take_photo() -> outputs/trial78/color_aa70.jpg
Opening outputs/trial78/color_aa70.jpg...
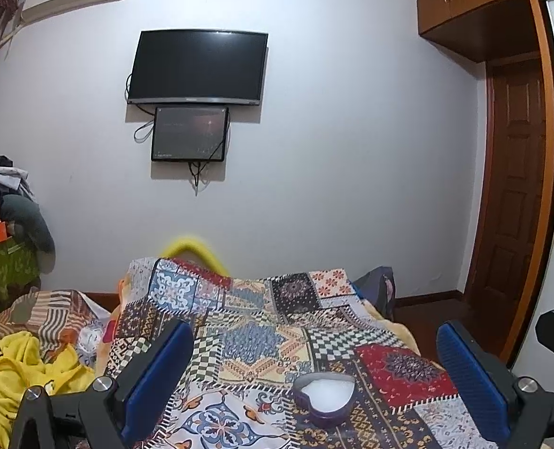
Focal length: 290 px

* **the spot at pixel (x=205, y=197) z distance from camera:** 5 ft
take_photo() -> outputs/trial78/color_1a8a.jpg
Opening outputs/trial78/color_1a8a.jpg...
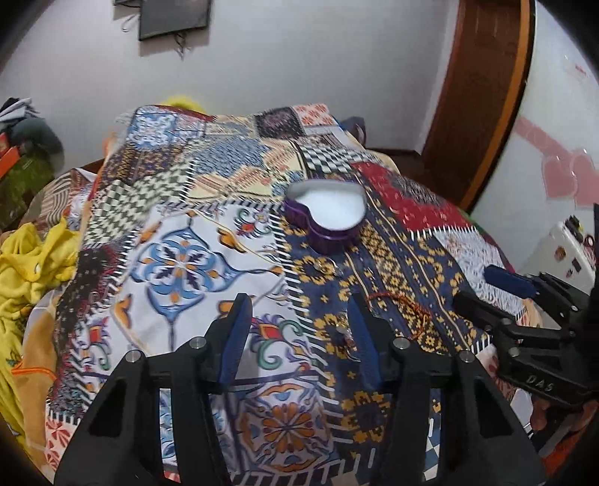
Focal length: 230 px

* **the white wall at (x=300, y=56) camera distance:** 4 ft
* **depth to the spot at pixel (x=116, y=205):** 1 ft
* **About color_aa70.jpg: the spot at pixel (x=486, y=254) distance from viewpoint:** 6 ft
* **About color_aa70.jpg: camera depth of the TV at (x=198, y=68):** 4 ft
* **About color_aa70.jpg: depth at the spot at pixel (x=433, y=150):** 6 ft
